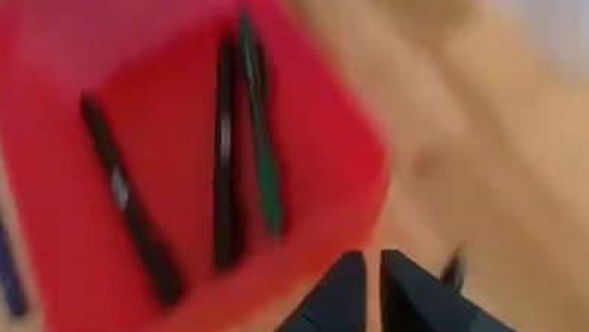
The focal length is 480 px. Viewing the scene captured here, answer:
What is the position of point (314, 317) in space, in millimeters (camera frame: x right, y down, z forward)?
(3, 23, 71)

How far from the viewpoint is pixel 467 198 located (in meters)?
0.206

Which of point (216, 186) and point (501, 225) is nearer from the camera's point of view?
point (501, 225)

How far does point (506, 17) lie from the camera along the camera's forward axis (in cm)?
23.9

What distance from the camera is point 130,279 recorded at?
220 mm

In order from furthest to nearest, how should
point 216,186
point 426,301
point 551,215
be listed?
point 216,186, point 551,215, point 426,301

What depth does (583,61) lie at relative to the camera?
21.8 centimetres

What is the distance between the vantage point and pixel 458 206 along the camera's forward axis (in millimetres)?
205

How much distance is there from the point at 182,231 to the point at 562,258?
0.553ft

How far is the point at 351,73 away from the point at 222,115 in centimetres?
6.9

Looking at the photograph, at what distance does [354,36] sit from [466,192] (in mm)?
104

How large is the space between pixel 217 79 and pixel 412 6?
0.362ft

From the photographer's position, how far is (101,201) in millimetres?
239

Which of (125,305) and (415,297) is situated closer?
(415,297)

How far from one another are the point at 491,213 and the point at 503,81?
0.067 m

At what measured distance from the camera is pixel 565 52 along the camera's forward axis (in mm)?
223

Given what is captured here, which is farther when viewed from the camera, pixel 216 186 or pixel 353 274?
pixel 216 186

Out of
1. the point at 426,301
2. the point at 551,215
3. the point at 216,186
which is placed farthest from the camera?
the point at 216,186

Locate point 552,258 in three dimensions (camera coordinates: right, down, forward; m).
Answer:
(0.105, 0.037, 0.187)

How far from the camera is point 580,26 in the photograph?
0.226 metres

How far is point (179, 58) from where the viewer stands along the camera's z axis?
27.8cm

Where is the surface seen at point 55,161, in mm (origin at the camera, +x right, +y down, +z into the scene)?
(-106, -2, 224)

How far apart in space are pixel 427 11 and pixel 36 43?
7.64 inches
